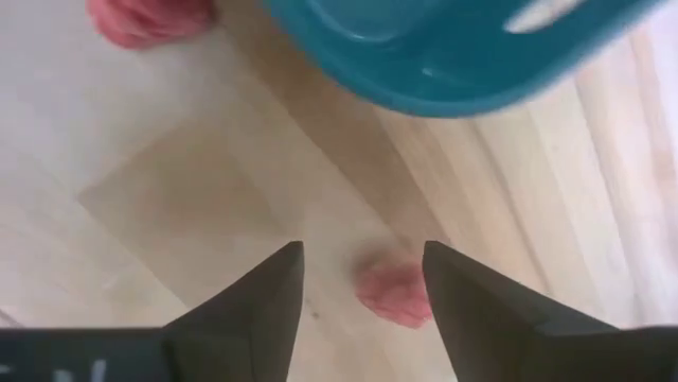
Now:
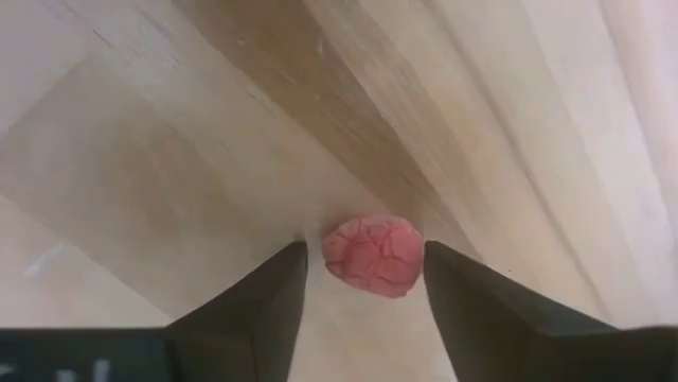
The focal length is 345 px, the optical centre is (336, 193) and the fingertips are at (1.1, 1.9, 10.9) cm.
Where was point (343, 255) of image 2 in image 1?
[376, 291]
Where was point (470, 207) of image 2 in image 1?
[473, 252]
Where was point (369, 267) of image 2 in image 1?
[397, 303]
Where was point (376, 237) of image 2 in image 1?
[404, 279]
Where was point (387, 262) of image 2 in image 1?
[411, 300]
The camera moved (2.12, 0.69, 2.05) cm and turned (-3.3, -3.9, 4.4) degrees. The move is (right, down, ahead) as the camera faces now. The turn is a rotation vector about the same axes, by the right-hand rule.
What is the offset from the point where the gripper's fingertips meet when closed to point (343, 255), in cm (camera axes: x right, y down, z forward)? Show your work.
Same point in image 1: (376, 291)
Lens distortion: small
With the camera's turn undone = (376, 291) rotated by (3.3, 3.9, -4.4) degrees = (406, 267)
Shift in x = 406 - 343 = 63 px
Pixels from centre = 406 - 336 = 70 px
Depth = (focal length * move right - pixels from centre * move ahead) / shift = (345 * 2.12 - 70 * 2.05) / 63 = (731.4 - 143.5) / 63 = 587.9 / 63 = 9.3 cm
Right of the camera = (x - centre x) * depth / focal length = (343 - 336) * 9.3 / 345 = 0.2 cm
Down from the camera = (y - centre y) * depth / focal length = (255 - 193) * 9.3 / 345 = 1.7 cm
From the fingertips = (right, down, depth) - fingertips = (0.2, 1.7, 9.3) - (1.1, 1.9, 10.9) = (-0.9, -0.2, -1.6) cm
Between the fingers? yes
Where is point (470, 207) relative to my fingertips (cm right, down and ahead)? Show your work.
Same point in image 1: (473, 252)
Lens distortion: small
With the camera's turn undone = (473, 252) rotated by (3.3, 3.9, -4.4) degrees = (503, 221)
Shift in x = 503 - 470 = 33 px
Pixels from centre = 503 - 336 = 167 px
Depth = (focal length * move right - pixels from centre * move ahead) / shift = (345 * 2.12 - 167 * 2.05) / 33 = (731.4 - 342.35) / 33 = 389.05 / 33 = 11.8 cm
Right of the camera = (x - centre x) * depth / focal length = (470 - 336) * 11.8 / 345 = 4.6 cm
Down from the camera = (y - centre y) * depth / focal length = (207 - 193) * 11.8 / 345 = 0.5 cm
From the fingertips = (right, down, depth) - fingertips = (4.6, 0.5, 11.8) - (1.1, 1.9, 10.9) = (3.5, -1.4, 0.9) cm
Between the fingers? maybe
